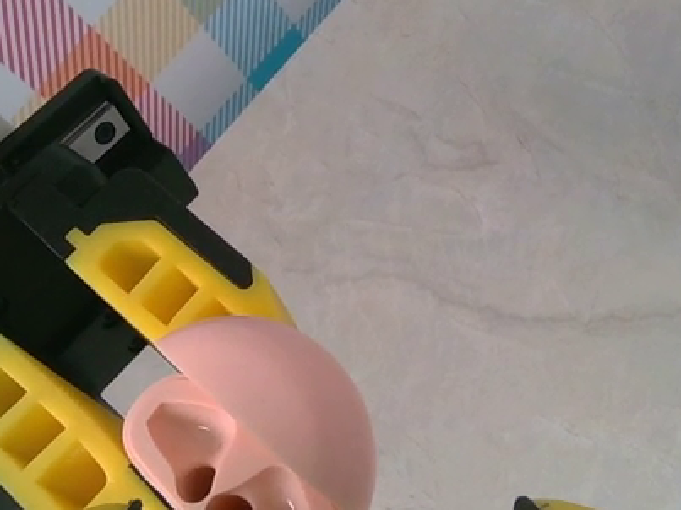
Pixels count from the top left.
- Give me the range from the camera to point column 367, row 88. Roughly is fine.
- Maybe 26 in.
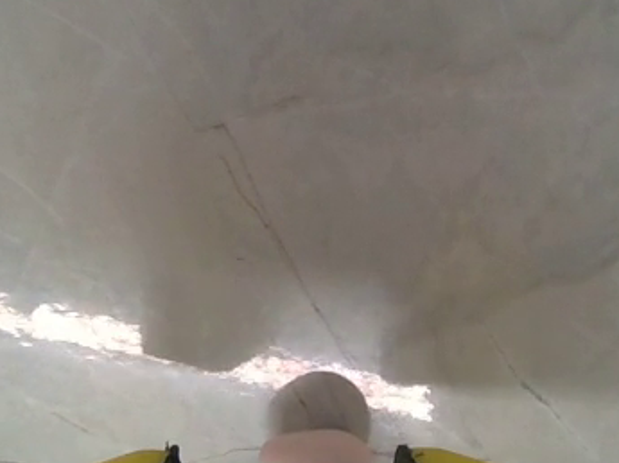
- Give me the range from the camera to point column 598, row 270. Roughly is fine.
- Maybe 4 in.
